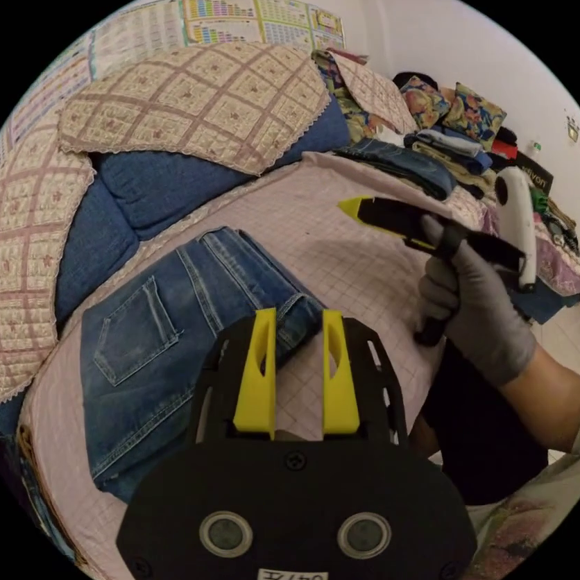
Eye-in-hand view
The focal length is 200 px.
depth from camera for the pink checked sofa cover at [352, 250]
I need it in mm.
389 mm

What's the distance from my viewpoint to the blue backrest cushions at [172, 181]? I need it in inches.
20.3 in

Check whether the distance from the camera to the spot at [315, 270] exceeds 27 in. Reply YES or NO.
NO

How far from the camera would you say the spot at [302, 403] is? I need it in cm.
22.3 cm

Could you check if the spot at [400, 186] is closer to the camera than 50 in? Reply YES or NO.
YES

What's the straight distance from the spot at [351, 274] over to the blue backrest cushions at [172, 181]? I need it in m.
0.608 m

